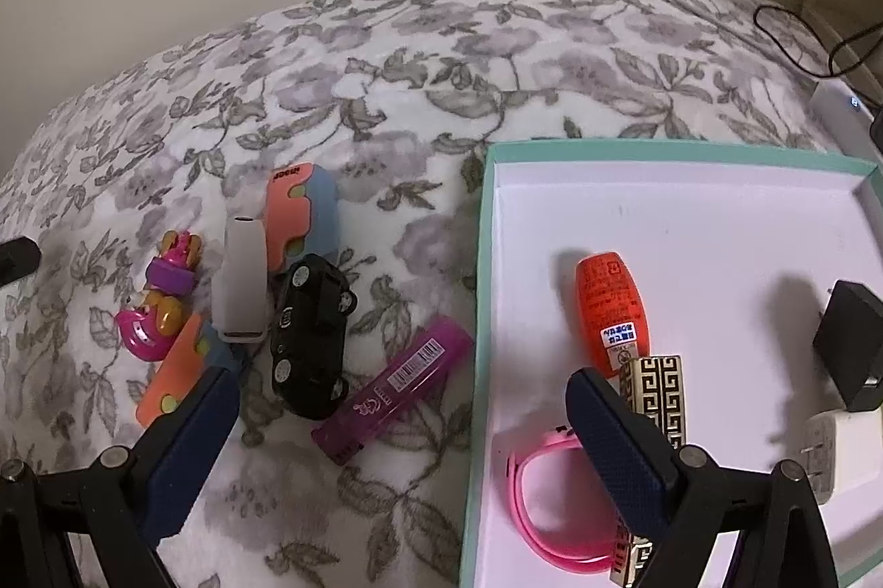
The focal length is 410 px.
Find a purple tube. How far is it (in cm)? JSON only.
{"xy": [443, 340], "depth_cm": 17.0}
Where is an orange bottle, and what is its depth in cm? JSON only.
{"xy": [607, 296], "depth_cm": 14.9}
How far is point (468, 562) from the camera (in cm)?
10.8
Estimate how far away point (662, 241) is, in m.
0.173
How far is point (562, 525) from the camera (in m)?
0.125
